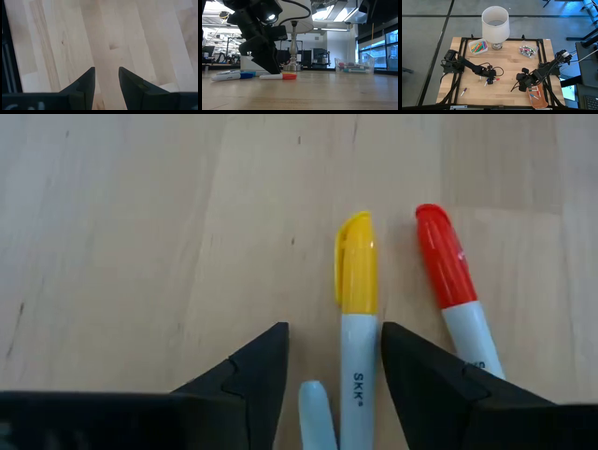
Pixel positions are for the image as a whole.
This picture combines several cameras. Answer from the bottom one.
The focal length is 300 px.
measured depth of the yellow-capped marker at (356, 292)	10.2 centimetres
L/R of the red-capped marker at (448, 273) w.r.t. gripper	right
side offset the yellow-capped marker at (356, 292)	right 0.8 centimetres
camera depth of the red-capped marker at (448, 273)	10.2 centimetres
